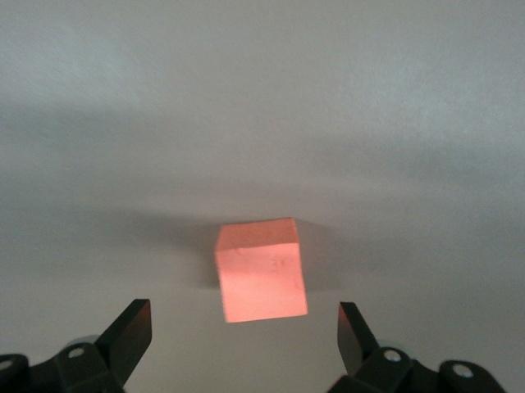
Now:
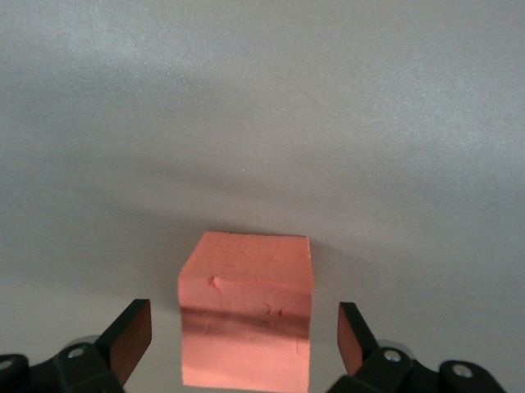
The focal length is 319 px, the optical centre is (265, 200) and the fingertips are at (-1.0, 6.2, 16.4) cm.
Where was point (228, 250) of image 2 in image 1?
[241, 232]
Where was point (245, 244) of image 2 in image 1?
[251, 228]
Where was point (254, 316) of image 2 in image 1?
[266, 267]
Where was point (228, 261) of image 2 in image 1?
[243, 238]
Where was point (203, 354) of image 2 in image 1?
[237, 298]
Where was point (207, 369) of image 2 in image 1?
[241, 307]
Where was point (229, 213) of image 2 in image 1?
[236, 209]
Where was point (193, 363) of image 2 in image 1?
[231, 305]
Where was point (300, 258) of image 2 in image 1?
[289, 230]
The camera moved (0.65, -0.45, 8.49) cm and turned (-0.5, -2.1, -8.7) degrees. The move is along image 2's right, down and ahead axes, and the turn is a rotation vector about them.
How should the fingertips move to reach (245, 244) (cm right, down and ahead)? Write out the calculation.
Same point in image 1: (251, 228)
Lens distortion: small
Without the rotation = (251, 228) rotated by (0.5, 2.1, 8.7) degrees = (259, 224)
Parallax in y = 224 - 244 = -20 px
Pixels from centre = 224 - 200 = 24 px
Depth = (focal length × move down - pixels from centre × move ahead) / parallax = (319 × (-0.45) - 24 × 8.49) / (-20) = (-143.55 - 203.76) / (-20) = -347.31 / (-20) = 17.4 cm
Right of the camera = (x - centre x) × depth / focal length = (245 - 265) × 17.4 / 319 = -1.1 cm
Down from the camera = (y - centre y) × depth / focal length = (244 - 200) × 17.4 / 319 = 2.4 cm
From the fingertips = (right, down, depth) - fingertips = (-1.1, 2.4, 17.4) - (-1.0, 6.2, 16.4) = (-0.1, -3.8, 1.0) cm
Would the fingertips close on that exact spot? no
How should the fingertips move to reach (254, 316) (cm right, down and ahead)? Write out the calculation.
Same point in image 1: (266, 267)
Lens distortion: small
Without the rotation = (266, 267) rotated by (0.5, 2.1, 8.7) degrees = (268, 264)
Parallax in y = 264 - 316 = -52 px
Pixels from centre = 264 - 200 = 64 px
Depth = (focal length × move down - pixels from centre × move ahead) / parallax = (319 × (-0.45) - 64 × 8.49) / (-52) = (-143.55 - 543.36) / (-52) = -686.91 / (-52) = 13.2 cm
Right of the camera = (x - centre x) × depth / focal length = (254 - 265) × 13.2 / 319 = -0.5 cm
Down from the camera = (y - centre y) × depth / focal length = (316 - 200) × 13.2 / 319 = 4.8 cm
From the fingertips = (right, down, depth) - fingertips = (-0.5, 4.8, 13.2) - (-1.0, 6.2, 16.4) = (0.5, -1.4, -3.2) cm
Would the fingertips close on that exact spot? maybe
